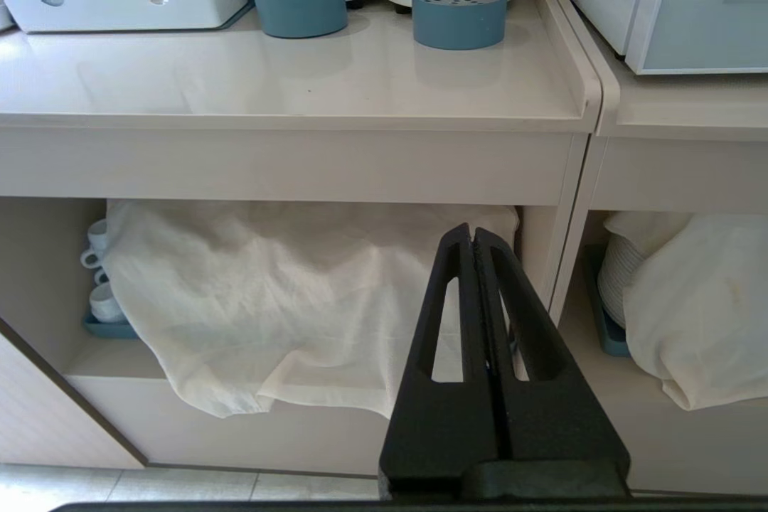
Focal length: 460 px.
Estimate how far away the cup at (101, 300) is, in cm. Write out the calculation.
Real size ≈ 7.1 cm
Endpoints: (95, 287), (112, 323)
Size in the image = sqrt((112 - 95)^2 + (323 - 287)^2) = 40 px
Distance from the camera = focal length * real size / size in the image = 460 * 7.1 / 40 = 81.7 cm
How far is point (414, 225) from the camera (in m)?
0.74
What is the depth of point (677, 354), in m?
0.76
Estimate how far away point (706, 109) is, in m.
0.45
